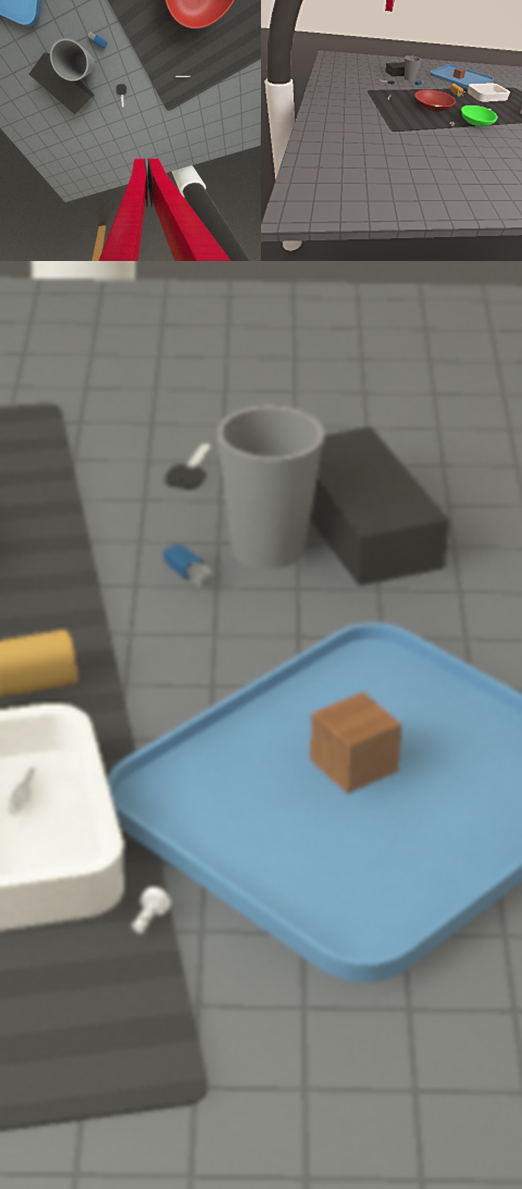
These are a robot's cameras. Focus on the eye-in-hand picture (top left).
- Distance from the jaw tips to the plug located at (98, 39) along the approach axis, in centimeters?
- 25.4 cm
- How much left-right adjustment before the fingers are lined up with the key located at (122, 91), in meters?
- 0.040 m left
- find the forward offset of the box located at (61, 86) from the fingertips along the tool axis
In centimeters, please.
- 22.8 cm
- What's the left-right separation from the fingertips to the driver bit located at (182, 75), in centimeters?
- 11.3 cm right
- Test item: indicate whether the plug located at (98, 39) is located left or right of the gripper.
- Left
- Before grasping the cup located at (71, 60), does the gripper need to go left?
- Yes
